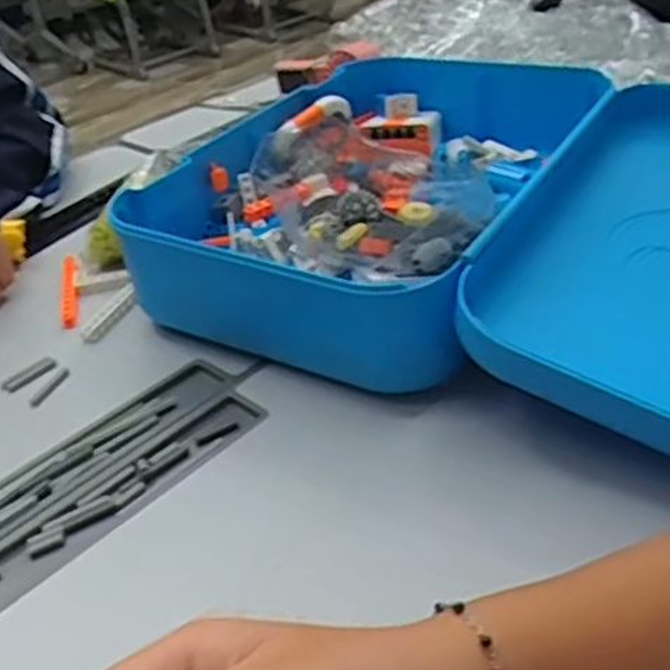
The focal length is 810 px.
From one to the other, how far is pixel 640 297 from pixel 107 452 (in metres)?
0.382

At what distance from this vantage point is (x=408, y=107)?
0.774 m

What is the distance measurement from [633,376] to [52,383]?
0.424 meters

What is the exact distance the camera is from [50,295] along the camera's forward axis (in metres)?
0.665

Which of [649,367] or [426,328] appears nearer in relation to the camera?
[426,328]

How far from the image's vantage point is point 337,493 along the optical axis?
1.566 feet

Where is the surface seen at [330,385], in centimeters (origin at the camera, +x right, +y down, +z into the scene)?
(-0.3, 3.3, 53.7)

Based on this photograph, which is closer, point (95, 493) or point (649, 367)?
point (95, 493)

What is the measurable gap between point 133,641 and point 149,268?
25.1cm

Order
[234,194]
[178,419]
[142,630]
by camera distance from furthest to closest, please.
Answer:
[234,194]
[178,419]
[142,630]

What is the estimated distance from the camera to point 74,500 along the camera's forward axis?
476 mm

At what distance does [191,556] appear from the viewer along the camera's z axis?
45.6 centimetres

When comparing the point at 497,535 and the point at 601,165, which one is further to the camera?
the point at 601,165

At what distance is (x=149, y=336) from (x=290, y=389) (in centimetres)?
13.2

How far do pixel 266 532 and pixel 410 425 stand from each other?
0.109 m

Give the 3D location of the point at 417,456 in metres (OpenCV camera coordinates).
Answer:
(0.049, 0.072, 0.487)

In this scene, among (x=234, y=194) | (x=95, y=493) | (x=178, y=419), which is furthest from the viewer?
(x=234, y=194)

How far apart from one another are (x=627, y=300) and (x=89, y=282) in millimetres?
422

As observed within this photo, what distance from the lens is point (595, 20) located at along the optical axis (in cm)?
95.9

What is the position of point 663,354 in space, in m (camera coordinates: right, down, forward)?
(0.238, 0.014, 0.591)

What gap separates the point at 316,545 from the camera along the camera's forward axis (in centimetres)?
46.3

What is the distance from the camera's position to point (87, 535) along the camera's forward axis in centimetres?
46.0

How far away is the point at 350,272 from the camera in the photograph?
517mm
